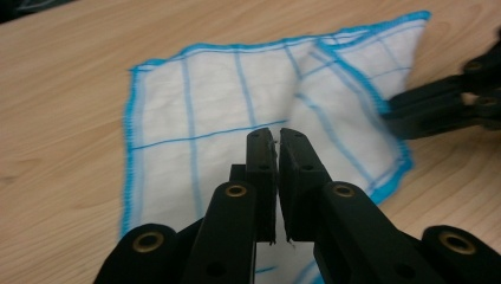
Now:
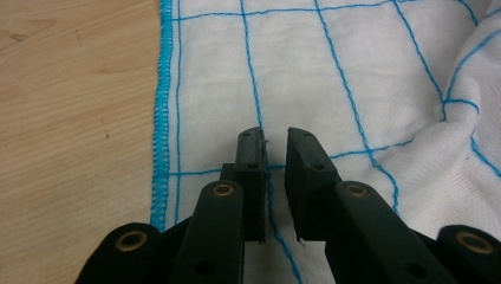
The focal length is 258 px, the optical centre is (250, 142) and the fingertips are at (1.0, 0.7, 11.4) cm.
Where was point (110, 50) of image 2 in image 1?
[84, 185]
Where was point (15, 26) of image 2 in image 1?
[7, 168]
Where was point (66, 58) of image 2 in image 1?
[48, 196]
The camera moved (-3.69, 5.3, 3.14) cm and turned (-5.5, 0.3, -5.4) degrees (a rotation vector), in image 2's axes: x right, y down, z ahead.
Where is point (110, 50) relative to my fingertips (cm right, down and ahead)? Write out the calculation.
Match in image 1: (84, 185)
Lens distortion: small
Without the rotation = (84, 185) rotated by (5.5, -0.3, 5.4) degrees = (81, 144)
Parallax in y = 144 − 50 = 94 px
Pixels from centre = 144 − 142 = 2 px
Depth = (focal length × move down − pixels from centre × move ahead) ÷ parallax = (258 × 5.3 − 2 × 3.14) ÷ 94 = (1367.4 − 6.28) ÷ 94 = 1361.12 ÷ 94 = 14.5 cm
Right of the camera = (x − centre x) × depth ÷ focal length = (110 − 250) × 14.5 ÷ 258 = -7.9 cm
Down from the camera = (y − centre y) × depth ÷ focal length = (50 − 142) × 14.5 ÷ 258 = -5.2 cm
From the fingertips = (right, down, depth) − fingertips = (-7.9, -5.2, 14.5) − (1.0, 0.7, 11.4) = (-8.9, -5.9, 3.1) cm
Between the fingers? no
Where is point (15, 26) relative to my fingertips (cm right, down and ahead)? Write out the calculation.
Match in image 1: (7, 168)
Lens distortion: small
Without the rotation = (7, 168) rotated by (5.5, -0.3, 5.4) degrees = (4, 120)
Parallax in y = 120 − 26 = 94 px
Pixels from centre = 120 − 142 = -22 px
Depth = (focal length × move down − pixels from centre × move ahead) ÷ parallax = (258 × 5.3 − (-22) × 3.14) ÷ 94 = (1367.4 − (-69.08)) ÷ 94 = 1436.48 ÷ 94 = 15.3 cm
Right of the camera ≈ -14.1 cm
Down from the camera ≈ -6.9 cm
From the fingertips = (right, down, depth) − fingertips = (-14.1, -6.9, 15.3) − (1.0, 0.7, 11.4) = (-15.1, -7.6, 3.9) cm
Between the fingers? no
